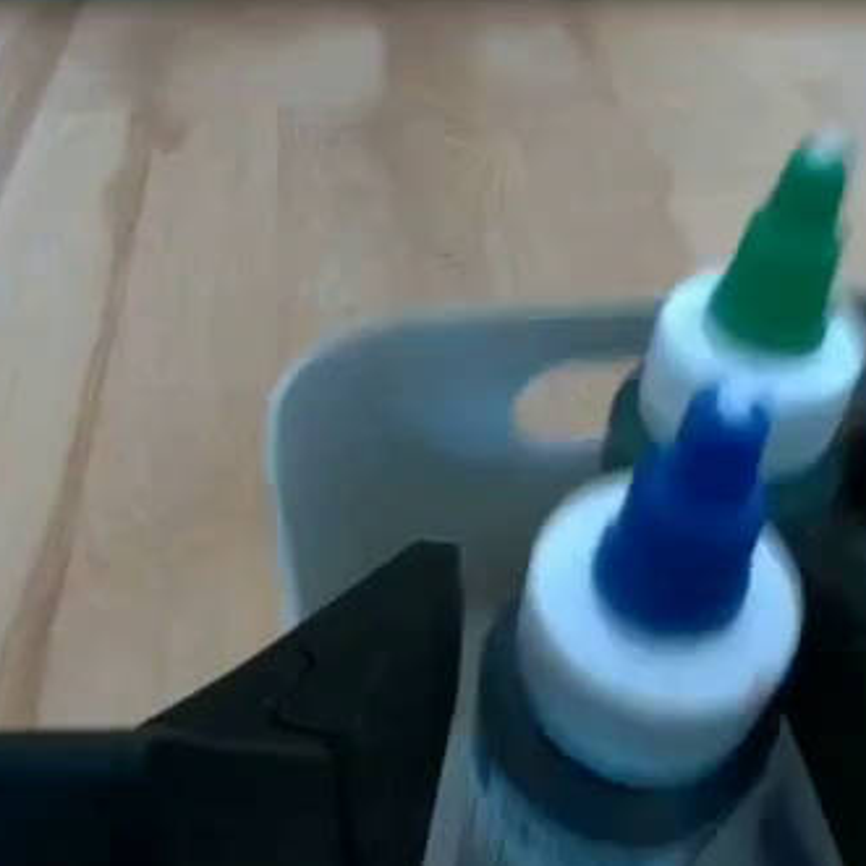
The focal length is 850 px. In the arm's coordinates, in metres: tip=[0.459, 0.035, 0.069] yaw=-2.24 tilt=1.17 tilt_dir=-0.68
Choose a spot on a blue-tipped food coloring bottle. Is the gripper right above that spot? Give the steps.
Blue-tipped food coloring bottle: at (665, 605)
Spot straight below the gripper: (571, 805)
Error right in the image: about 0.000 m
Error up in the image: about -0.024 m (measured in the arm's xy plane; from this camera angle, the point appears above the landing spot)
Image right, in the arm's axes = (cos(yaw), sin(yaw)) = (cos(-2.24), sin(-2.24)) = (-0.620, -0.784)
Image up, in the arm's axes = (-sin(yaw), cos(yaw)) = (0.784, -0.620)
Move = error right * image right + error up * image up = 0.000 * (-0.620, -0.784) + (-0.024) * (0.784, -0.620) = (-0.019, 0.015) m
New position = tip + move = (0.459, 0.035) + (-0.019, 0.015) = (0.440, 0.050) m
Distance to move = sqrt((-0.019)^2 + 0.015^2) = 0.024 m
Lined up (within 0.02 m)? 0.024 >= 0.02, so no
